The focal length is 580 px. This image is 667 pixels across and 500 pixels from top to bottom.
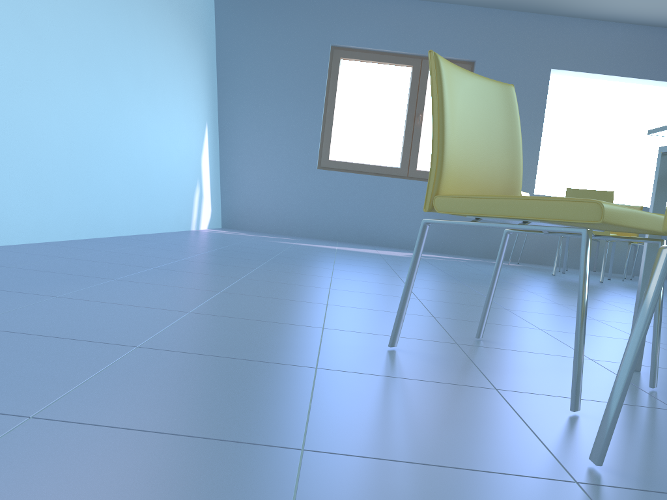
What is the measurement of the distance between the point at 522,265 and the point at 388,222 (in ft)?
4.54

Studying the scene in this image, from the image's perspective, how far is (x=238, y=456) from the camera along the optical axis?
702 millimetres

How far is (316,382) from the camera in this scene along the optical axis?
103 cm

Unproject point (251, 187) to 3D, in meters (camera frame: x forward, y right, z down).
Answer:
(5.94, -0.85, -0.64)

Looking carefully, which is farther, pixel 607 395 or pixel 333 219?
pixel 333 219

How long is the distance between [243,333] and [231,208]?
4.73 meters

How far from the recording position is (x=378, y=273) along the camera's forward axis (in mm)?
3148

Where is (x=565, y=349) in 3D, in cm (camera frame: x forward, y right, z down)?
(161, 65, 28)

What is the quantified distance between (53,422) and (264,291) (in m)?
1.29

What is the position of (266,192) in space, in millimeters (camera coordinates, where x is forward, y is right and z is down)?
(5943, -687, -593)

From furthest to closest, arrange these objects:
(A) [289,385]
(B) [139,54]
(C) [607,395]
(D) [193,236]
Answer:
(D) [193,236]
(B) [139,54]
(C) [607,395]
(A) [289,385]

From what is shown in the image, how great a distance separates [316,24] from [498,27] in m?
1.82

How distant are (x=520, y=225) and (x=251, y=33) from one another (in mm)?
5324

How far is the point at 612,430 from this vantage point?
0.78 metres

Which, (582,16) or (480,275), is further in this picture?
(582,16)

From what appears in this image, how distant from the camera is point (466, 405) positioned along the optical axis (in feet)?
3.28

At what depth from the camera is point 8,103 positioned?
93.9 inches

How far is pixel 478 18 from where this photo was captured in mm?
5795

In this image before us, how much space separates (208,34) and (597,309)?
4445 mm

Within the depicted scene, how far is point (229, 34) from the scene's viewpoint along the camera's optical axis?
5.84 m

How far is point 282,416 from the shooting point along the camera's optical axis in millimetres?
850

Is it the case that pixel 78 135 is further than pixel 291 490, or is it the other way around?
pixel 78 135

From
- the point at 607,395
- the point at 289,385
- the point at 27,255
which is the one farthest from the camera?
the point at 27,255
